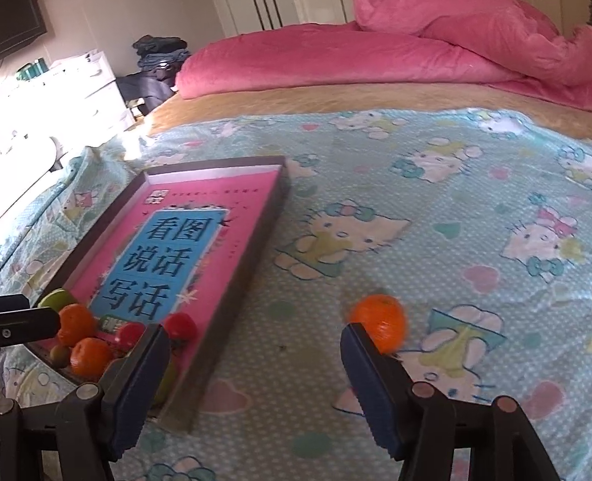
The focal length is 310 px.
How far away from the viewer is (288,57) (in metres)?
0.70

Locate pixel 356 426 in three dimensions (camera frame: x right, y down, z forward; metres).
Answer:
(0.042, 0.117, 0.169)

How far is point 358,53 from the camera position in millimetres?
636

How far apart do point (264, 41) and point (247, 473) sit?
968 mm

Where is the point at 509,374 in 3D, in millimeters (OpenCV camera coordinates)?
(154, 90, 165)

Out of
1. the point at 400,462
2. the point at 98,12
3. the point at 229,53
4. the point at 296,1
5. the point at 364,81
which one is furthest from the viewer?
the point at 296,1

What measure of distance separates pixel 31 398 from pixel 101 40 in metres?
2.20

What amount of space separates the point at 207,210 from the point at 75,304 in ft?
0.60

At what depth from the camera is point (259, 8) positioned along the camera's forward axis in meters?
2.59

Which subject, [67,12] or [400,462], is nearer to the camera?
[400,462]

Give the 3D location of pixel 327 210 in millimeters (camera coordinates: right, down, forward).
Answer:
(33, -31, 325)

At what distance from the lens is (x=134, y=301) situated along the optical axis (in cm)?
26.5

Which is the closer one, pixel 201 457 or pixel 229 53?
pixel 201 457

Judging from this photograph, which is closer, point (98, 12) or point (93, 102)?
point (93, 102)

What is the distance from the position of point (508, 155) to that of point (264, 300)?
1.229ft

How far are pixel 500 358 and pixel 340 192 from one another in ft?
0.78

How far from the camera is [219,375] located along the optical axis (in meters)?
0.21

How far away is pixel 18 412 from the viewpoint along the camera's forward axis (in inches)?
1.92

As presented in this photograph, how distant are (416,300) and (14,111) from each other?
5.237 ft

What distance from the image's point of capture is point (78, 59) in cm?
105.7

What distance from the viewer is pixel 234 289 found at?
0.24 m

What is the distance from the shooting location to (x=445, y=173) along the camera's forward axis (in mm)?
337

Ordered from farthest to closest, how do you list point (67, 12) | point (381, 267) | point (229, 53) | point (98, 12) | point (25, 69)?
point (98, 12)
point (67, 12)
point (25, 69)
point (229, 53)
point (381, 267)
